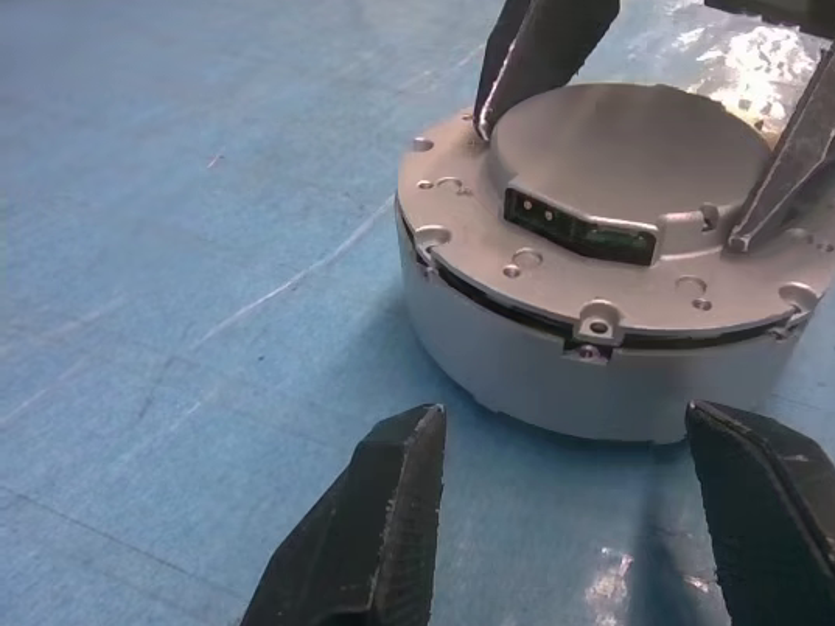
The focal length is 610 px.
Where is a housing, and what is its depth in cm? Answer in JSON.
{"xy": [605, 372], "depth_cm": 10.1}
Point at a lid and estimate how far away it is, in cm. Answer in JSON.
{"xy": [636, 135], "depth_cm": 11.7}
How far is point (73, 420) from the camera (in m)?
0.12
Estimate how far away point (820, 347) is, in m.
0.14
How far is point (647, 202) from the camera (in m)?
0.10
